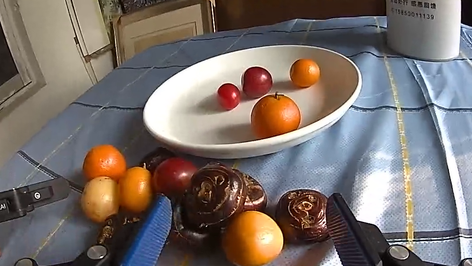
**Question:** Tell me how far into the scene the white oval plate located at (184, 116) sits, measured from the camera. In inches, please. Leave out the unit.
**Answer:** 13.3

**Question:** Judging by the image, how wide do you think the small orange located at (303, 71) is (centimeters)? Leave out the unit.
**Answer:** 3.8

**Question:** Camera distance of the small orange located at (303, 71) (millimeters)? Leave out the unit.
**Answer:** 325

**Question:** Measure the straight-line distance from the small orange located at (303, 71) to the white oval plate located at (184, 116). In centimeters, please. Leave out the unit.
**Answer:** 15.7

